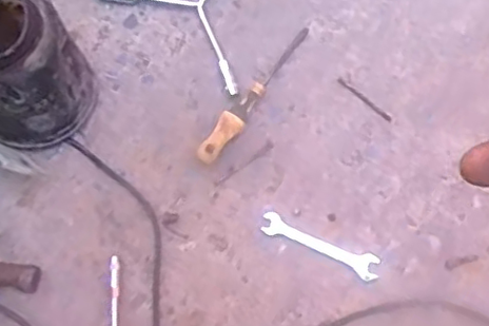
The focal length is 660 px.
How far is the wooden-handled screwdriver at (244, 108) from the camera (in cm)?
81.4
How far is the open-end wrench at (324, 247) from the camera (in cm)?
76.0
